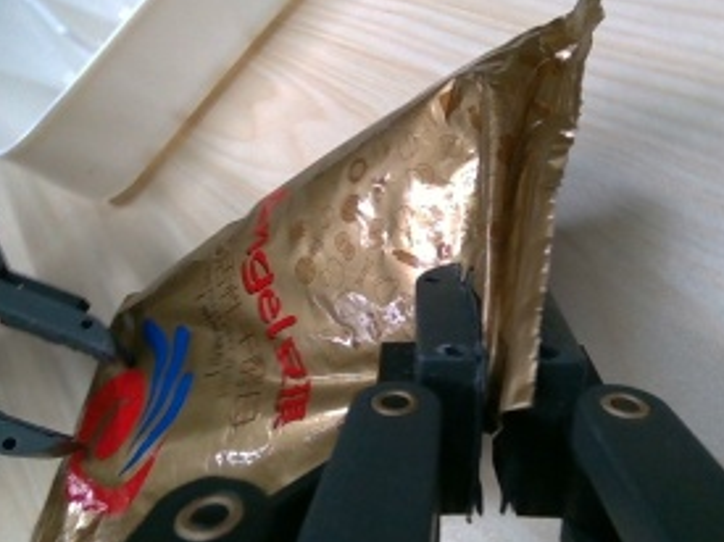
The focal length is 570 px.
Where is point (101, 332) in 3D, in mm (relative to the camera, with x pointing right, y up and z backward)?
(-77, -18, -178)

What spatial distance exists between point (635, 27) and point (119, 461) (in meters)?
0.189

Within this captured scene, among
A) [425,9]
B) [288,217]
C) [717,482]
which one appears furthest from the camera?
[425,9]

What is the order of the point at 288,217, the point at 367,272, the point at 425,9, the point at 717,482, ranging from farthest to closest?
the point at 425,9, the point at 288,217, the point at 367,272, the point at 717,482

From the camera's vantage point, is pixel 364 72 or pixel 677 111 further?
pixel 364 72

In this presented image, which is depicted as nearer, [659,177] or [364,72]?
[659,177]

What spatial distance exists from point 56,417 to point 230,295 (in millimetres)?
132

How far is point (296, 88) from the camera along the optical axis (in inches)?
9.64

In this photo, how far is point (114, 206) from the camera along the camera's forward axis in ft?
0.950

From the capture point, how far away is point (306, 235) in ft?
0.408

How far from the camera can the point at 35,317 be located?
6.99 inches

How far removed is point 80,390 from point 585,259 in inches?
7.77

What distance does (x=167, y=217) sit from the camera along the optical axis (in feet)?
0.842

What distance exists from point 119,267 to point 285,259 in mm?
158

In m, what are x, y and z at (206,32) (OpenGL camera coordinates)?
(-0.067, 0.104, -0.257)

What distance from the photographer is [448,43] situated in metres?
0.202

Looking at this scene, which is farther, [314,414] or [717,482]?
[314,414]

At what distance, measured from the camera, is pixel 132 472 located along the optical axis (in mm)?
154

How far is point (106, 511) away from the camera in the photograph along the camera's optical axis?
160 mm

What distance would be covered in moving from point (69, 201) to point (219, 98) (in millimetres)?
108

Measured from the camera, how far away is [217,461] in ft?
0.425

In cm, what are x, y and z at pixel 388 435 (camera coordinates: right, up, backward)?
(0.3, -1.9, -6.5)
